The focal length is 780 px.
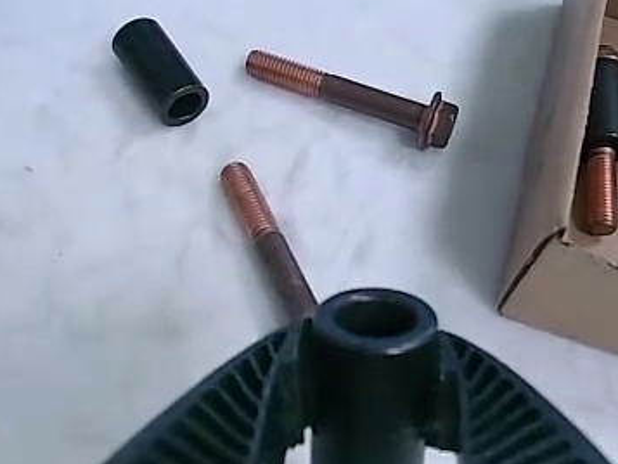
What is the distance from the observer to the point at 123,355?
8.73 inches

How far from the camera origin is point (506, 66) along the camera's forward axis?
0.291 meters

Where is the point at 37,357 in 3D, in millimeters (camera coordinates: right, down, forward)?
(-72, 33, 220)

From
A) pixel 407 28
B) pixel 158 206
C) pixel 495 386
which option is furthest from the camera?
pixel 407 28

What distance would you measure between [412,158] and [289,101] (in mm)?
47

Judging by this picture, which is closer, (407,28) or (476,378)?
(476,378)

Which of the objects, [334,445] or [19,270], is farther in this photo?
[19,270]

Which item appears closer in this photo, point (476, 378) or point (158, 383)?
point (476, 378)

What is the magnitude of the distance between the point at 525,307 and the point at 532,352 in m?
0.016

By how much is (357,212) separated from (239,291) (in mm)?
47

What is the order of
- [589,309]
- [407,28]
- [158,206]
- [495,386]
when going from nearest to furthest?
[495,386]
[589,309]
[158,206]
[407,28]

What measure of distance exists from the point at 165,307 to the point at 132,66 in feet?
0.269

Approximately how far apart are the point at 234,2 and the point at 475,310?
0.146m

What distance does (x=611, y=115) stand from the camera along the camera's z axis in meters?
0.259

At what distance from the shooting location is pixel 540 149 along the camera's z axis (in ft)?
0.811

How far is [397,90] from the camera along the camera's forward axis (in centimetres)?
27.9

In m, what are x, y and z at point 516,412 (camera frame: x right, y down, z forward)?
(0.029, 0.025, 0.106)

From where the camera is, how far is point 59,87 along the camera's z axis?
0.873 feet

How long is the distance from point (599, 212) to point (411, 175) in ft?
0.209

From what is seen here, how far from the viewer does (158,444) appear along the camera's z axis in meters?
0.103

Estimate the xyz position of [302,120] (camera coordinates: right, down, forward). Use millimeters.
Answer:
(-2, -38, 268)

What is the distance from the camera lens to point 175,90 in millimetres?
250

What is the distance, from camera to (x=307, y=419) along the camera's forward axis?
0.429 ft
